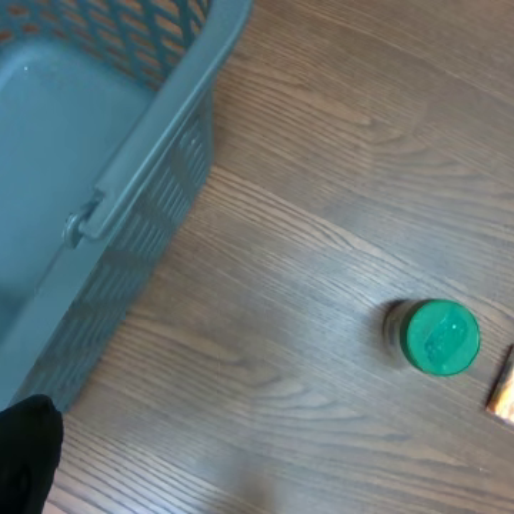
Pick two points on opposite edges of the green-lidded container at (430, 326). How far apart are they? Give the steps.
Physical size ≈ 6.3 cm
Edge pixels: (431, 300), (431, 374)
Size in the image = 374 - 300 = 74 px
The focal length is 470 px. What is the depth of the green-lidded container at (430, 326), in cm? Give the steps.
Depth = focal length * physical size / size in the image = 470 * 6.3 / 74 = 40.0 cm
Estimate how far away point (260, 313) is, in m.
0.469
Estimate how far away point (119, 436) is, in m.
0.446
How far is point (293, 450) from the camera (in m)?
0.458
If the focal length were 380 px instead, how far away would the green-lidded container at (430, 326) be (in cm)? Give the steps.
Depth = focal length * physical size / size in the image = 380 * 6.3 / 74 = 32.4 cm
